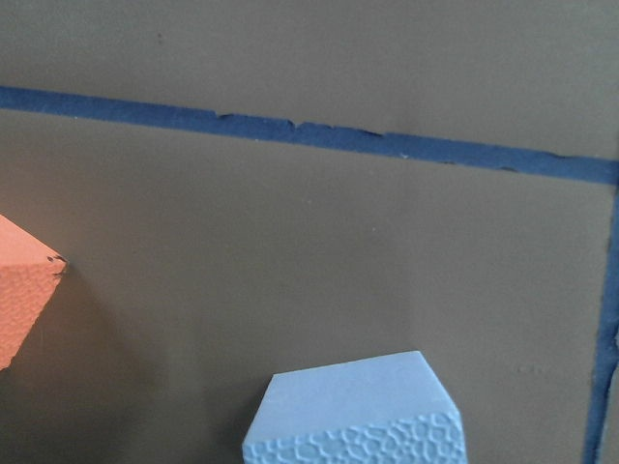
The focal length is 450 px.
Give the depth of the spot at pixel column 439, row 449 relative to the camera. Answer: 11.2 cm
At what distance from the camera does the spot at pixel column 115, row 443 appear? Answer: 18.5 cm
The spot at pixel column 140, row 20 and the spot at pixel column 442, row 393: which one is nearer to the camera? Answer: The spot at pixel column 442, row 393
